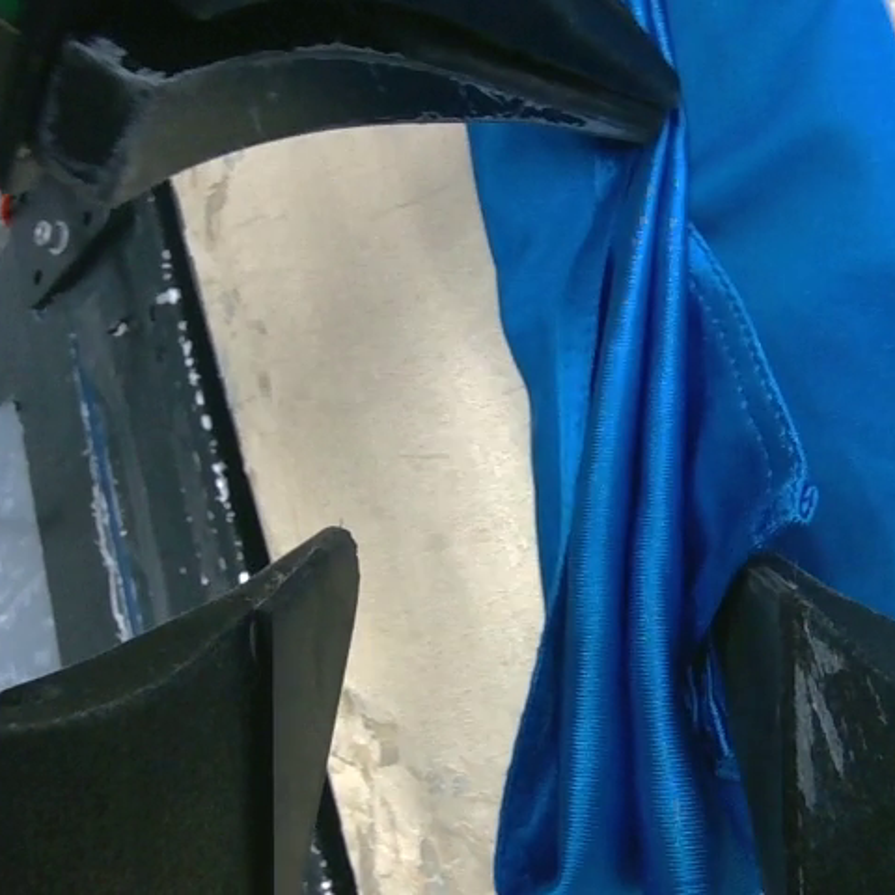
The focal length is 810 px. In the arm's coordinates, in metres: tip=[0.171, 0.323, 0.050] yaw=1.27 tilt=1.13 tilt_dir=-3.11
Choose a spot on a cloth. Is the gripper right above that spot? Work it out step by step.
Cloth: at (882, 392)
Where the gripper would land: (530, 543)
Offset right in the picture ≈ 0.056 m
Offset up in the picture ≈ 0.027 m
Picture right, in the arm's axes = (cos(yaw), sin(yaw)) = (cos(1.27), sin(1.27)) = (0.296, 0.955)
Picture up, in the arm's axes = (-sin(yaw), cos(yaw)) = (-0.955, 0.296)
Move = offset right × picture right + offset up × picture up = 0.056 × (0.296, 0.955) + 0.027 × (-0.955, 0.296) = (-0.009, 0.061) m
Target = tip + move = (0.171, 0.323) + (-0.009, 0.061) = (0.162, 0.384) m
Distance to move = √((-0.009)² + 0.061²) = 0.062 m
Lined up (within 0.02 m)? 0.062 ≥ 0.02, so no
